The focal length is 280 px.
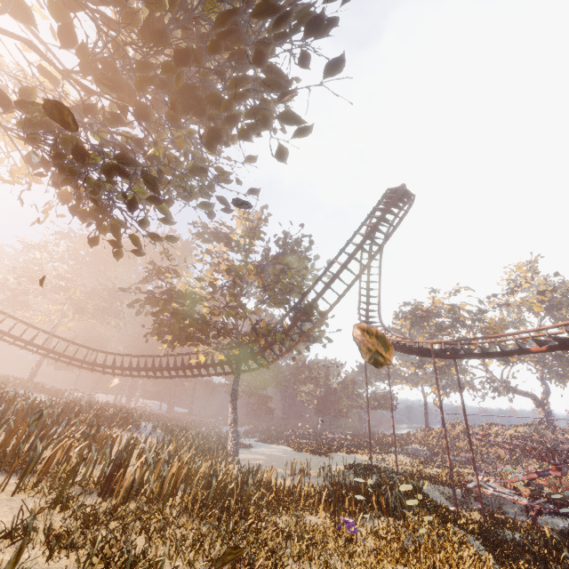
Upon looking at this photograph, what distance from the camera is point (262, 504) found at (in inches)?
430

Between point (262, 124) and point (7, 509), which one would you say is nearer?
point (262, 124)

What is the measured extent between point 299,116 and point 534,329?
55.2 feet

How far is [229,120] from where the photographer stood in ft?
16.4

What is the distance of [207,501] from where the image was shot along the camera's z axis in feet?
26.3

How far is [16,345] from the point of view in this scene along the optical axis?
25.2 metres

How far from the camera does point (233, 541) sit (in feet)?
20.6

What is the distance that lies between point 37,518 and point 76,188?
6875 mm

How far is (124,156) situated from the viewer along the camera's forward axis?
5.76 metres

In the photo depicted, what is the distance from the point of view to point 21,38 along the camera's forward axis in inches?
158

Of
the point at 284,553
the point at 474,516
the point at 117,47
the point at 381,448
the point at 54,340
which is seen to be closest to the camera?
the point at 117,47

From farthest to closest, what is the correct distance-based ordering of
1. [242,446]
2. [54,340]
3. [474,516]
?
[54,340] → [242,446] → [474,516]

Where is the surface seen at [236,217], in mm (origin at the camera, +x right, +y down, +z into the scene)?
(-4774, -6614, 28031)

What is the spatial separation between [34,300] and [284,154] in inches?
3299

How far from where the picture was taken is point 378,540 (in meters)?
10.1

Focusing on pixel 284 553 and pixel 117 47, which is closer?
pixel 117 47

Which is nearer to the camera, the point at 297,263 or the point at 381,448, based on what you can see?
the point at 297,263

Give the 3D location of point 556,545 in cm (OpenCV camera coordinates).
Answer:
(1255, 1205, 1314)

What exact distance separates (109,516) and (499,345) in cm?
1871

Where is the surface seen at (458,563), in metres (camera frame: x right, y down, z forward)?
(4.83, 7.74, 7.90)

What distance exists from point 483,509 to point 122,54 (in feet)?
78.9

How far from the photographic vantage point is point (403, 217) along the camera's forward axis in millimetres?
20859

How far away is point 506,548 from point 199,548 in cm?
1446
